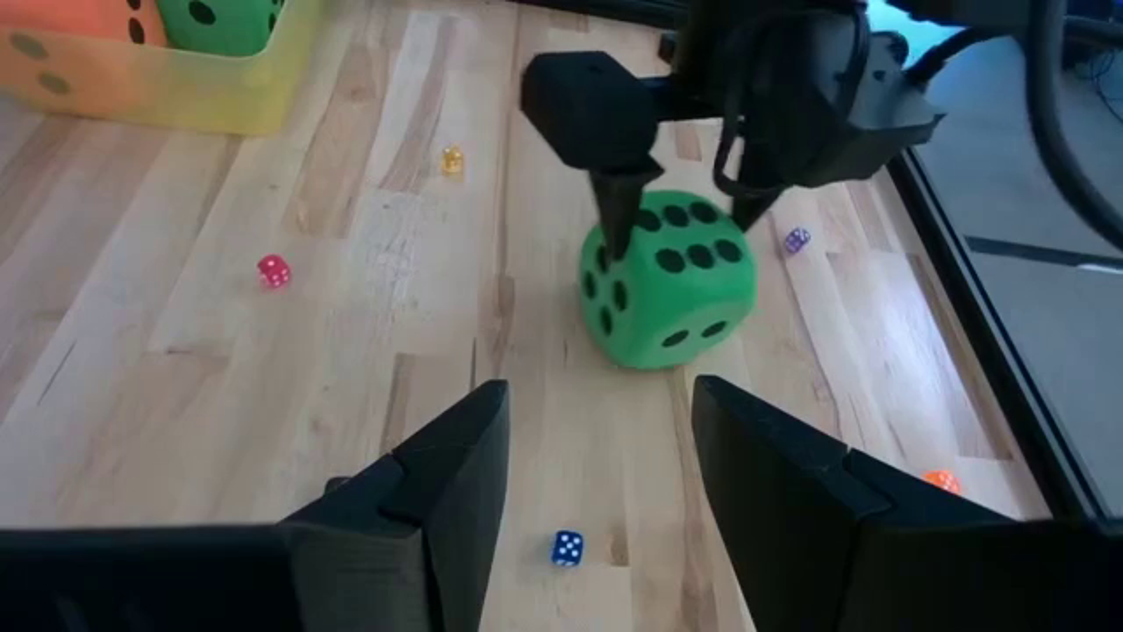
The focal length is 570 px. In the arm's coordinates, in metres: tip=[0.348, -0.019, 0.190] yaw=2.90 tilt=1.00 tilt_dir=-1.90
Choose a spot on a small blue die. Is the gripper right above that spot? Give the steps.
Small blue die: pixel (567, 541)
Where the gripper would land: (522, 603)
Gap right in the picture: about 0.020 m
Gap up in the picture: about 0.027 m
Picture right, in the arm's axes = (cos(yaw), sin(yaw)) = (cos(2.90), sin(2.90)) = (-0.971, 0.239)
Picture up, in the arm's axes = (-sin(yaw), cos(yaw)) = (-0.239, -0.971)
Move = gap right * picture right + gap up * picture up = 0.020 * (-0.971, 0.239) + 0.027 * (-0.239, -0.971) = (-0.026, -0.021) m
Target = tip + move = (0.348, -0.019) + (-0.026, -0.021) = (0.322, -0.040) m
Length of the move = sqrt((-0.026)^2 + (-0.021)^2) = 0.033 m
Lined up (within 0.02 m)? 0.033 >= 0.02, so no
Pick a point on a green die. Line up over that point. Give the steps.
Green die: pixel (669, 297)
Where the gripper would land: (522, 603)
Gap right in the picture: about 0.064 m
Gap up in the picture: about 0.132 m
Picture right, in the arm's axes = (cos(yaw), sin(yaw)) = (cos(2.90), sin(2.90)) = (-0.971, 0.239)
Picture up, in the arm's axes = (-sin(yaw), cos(yaw)) = (-0.239, -0.971)
Move = gap right * picture right + gap up * picture up = 0.064 * (-0.971, 0.239) + 0.132 * (-0.239, -0.971) = (-0.094, -0.113) m
Target = tip + move = (0.348, -0.019) + (-0.094, -0.113) = (0.254, -0.132) m
Length of the move = sqrt((-0.094)^2 + (-0.113)^2) = 0.147 m
Lined up before moving (within 0.02 m)? 0.147 >= 0.02, so no
